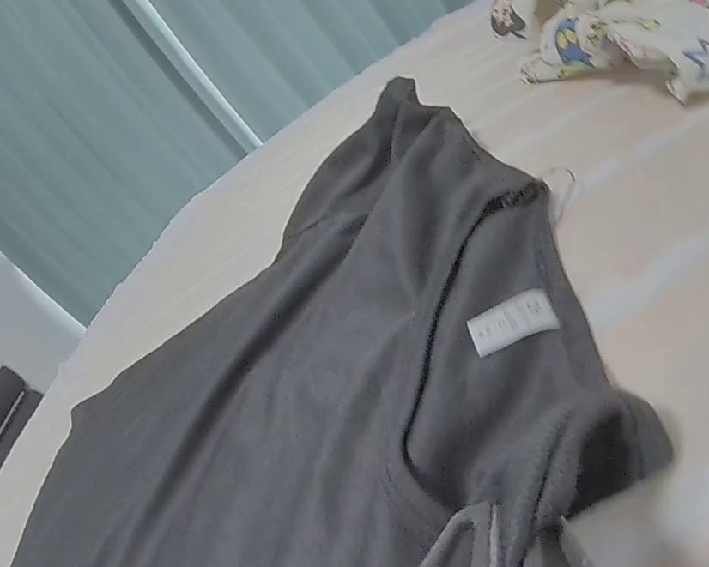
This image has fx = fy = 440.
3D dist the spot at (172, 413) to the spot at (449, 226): 0.220 m
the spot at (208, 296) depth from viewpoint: 0.492 m
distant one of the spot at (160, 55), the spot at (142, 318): The spot at (160, 55)
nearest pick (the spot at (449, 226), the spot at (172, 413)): The spot at (449, 226)
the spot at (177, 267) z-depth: 0.769 m
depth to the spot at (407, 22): 1.374 m
